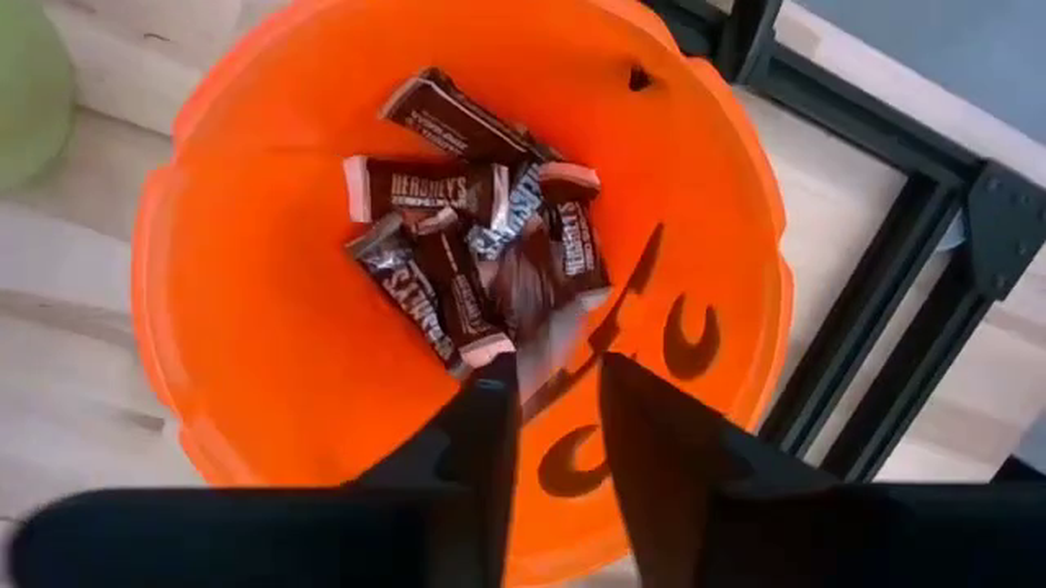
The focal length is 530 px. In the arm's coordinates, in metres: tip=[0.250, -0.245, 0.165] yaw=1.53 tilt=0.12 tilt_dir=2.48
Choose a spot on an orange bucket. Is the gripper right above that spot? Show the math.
Orange bucket: at (299, 378)
Where the gripper would land: (520, 246)
Error right in the picture ~ -0.087 m
Error up in the picture ~ -0.035 m
Picture right, in the arm's axes = (cos(yaw), sin(yaw)) = (cos(1.53), sin(1.53)) = (0.041, 0.999)
Picture up, in the arm's axes = (-sin(yaw), cos(yaw)) = (-0.999, 0.041)
Move = error right * picture right + error up * picture up = -0.087 * (0.041, 0.999) + (-0.035) * (-0.999, 0.041) = (0.031, -0.088) m
Target = tip + move = (0.250, -0.245) + (0.031, -0.088) = (0.281, -0.333) m
Distance to move = sqrt(0.031**2 + (-0.088)**2) = 0.093 m
Lined up (within 0.02 m)? 0.093 >= 0.02, so no
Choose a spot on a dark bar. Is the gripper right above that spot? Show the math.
Dark bar: at (953, 311)
Where the gripper would land: (520, 246)
Error right in the picture ~ 0.251 m
Error up in the picture ~ -0.043 m
Picture right, in the arm's axes = (cos(yaw), sin(yaw)) = (cos(1.53), sin(1.53)) = (0.041, 0.999)
Picture up, in the arm's axes = (-sin(yaw), cos(yaw)) = (-0.999, 0.041)
Move = error right * picture right + error up * picture up = 0.251 * (0.041, 0.999) + (-0.043) * (-0.999, 0.041) = (0.053, 0.249) m
Target = tip + move = (0.250, -0.245) + (0.053, 0.249) = (0.303, 0.004) m
Distance to move = sqrt(0.053**2 + 0.249**2) = 0.255 m
Lined up (within 0.02 m)? 0.255 >= 0.02, so no
